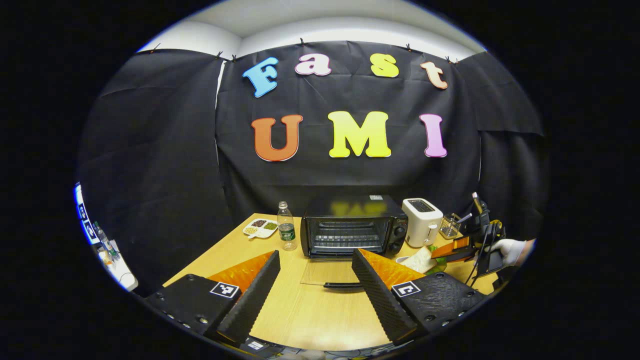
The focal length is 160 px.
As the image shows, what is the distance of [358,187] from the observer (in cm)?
84.7

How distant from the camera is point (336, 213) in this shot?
18.12 inches

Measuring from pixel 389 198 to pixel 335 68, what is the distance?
86.7 cm

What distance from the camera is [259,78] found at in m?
0.738

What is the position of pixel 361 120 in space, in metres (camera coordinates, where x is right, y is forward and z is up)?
(0.237, 0.780, 0.395)

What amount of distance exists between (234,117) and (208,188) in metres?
0.510

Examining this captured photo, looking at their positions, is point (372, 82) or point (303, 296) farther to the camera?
point (372, 82)

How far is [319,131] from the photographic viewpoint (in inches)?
32.03

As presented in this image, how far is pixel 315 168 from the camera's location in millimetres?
858

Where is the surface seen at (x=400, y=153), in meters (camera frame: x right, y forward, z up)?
(0.452, 0.781, 0.197)

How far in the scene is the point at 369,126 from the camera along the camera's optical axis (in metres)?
0.784

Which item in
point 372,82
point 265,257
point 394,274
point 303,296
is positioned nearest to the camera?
point 394,274

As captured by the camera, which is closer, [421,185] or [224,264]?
[224,264]

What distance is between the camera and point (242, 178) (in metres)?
0.907

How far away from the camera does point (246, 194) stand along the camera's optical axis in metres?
0.933

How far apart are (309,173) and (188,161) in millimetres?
694

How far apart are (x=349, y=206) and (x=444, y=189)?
70.3cm

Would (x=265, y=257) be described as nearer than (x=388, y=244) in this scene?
Yes

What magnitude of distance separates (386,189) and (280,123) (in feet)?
2.368

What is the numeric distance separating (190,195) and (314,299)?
822 mm

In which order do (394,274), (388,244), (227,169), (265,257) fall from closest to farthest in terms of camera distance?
(394,274) < (265,257) < (388,244) < (227,169)

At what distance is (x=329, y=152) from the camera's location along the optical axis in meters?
0.836

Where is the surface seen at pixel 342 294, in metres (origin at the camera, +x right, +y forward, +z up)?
(0.066, 0.334, -0.340)
